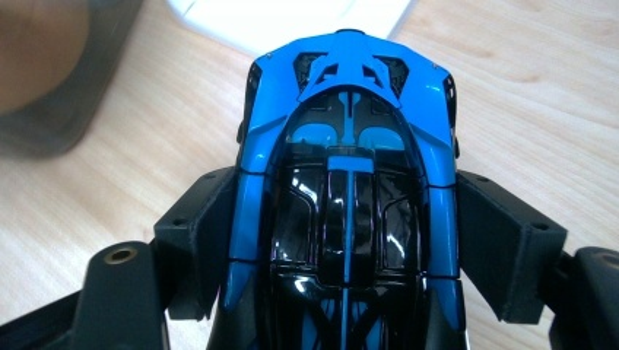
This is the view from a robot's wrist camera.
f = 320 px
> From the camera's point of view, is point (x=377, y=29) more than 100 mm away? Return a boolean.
true
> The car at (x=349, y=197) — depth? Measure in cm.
Looks like 7.9 cm.
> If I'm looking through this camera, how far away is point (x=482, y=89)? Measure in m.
Estimated at 0.205 m.
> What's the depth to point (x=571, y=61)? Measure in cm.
Roughly 21.2 cm.
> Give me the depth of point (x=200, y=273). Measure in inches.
Maybe 2.6 in.
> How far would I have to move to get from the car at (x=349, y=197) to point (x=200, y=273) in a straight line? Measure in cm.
Close to 3.8 cm.
